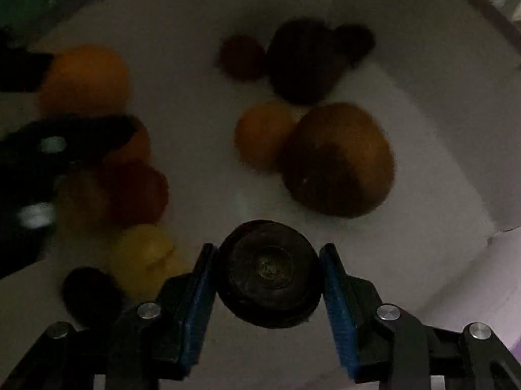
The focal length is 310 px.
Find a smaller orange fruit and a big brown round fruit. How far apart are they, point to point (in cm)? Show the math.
Smaller orange fruit: pixel (265, 134), depth ~ 19.5 cm
Big brown round fruit: pixel (338, 162), depth ~ 15.9 cm
Gap in the image plane ~ 4.3 cm
Depth gap = 19.5 - 15.9 = 3.6 cm
Total distance = sqrt(gap in the image plane**2 + depth gap**2) = sqrt(4.3**2 + 3.6**2) = 5.6 cm
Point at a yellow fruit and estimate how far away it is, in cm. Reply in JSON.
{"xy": [144, 258], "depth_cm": 16.3}
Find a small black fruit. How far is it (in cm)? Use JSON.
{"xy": [91, 293], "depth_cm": 16.0}
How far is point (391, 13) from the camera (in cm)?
20.5
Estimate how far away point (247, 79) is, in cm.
23.6
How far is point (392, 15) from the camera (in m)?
0.21
